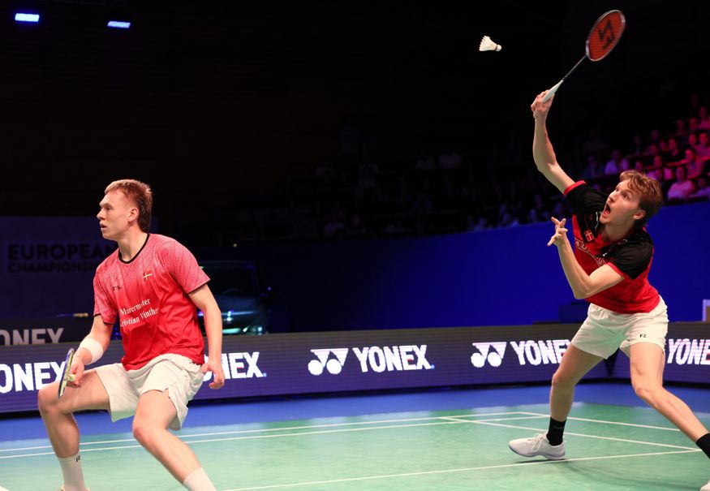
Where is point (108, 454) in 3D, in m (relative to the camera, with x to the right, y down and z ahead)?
(-1.87, 1.58, 7.51)

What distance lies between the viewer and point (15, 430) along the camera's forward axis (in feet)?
30.0

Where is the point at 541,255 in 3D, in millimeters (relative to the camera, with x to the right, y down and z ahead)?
(3178, 166, 16828)

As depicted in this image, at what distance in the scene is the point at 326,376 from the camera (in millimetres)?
11344

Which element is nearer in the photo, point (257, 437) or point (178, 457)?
point (178, 457)

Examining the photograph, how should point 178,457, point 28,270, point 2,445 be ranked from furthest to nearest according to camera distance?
point 28,270 → point 2,445 → point 178,457

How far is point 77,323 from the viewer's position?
12602mm

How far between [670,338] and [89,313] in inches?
425

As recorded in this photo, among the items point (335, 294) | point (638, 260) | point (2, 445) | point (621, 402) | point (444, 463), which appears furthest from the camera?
point (335, 294)

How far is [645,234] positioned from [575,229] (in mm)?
465

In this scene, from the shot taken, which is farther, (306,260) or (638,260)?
(306,260)

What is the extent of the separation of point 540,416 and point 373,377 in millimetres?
2681

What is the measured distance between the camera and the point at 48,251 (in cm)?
1819

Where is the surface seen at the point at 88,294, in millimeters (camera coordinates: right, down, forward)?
(-4961, 907, 18422)

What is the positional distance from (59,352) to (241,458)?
146 inches

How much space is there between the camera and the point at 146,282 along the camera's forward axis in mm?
4648

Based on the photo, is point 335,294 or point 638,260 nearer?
point 638,260

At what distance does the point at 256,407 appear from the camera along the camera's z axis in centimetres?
1058

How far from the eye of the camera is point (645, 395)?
5.59 metres

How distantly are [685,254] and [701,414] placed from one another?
5331 millimetres

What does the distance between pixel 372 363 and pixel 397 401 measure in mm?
726

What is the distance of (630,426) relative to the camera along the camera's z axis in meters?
8.61

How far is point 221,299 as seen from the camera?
50.8ft
